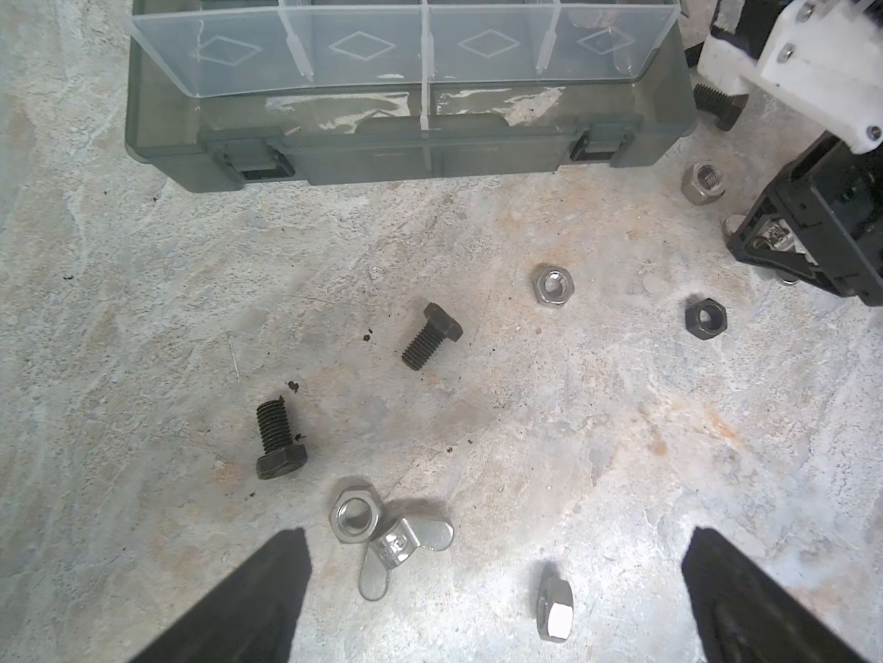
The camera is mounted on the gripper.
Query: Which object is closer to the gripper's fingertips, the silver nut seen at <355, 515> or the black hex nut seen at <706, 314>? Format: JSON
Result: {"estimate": "silver nut"}
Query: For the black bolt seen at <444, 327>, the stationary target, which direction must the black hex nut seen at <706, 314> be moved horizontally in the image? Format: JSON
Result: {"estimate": "left"}
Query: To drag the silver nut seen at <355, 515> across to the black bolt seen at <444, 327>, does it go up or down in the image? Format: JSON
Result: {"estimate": "up"}
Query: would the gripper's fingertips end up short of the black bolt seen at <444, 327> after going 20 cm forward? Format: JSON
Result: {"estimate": false}
